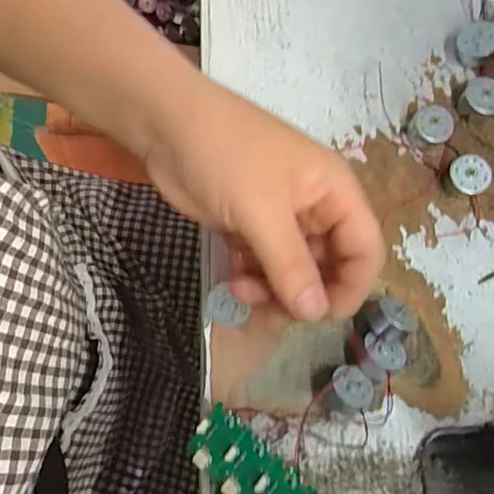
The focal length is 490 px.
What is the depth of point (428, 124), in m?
0.286
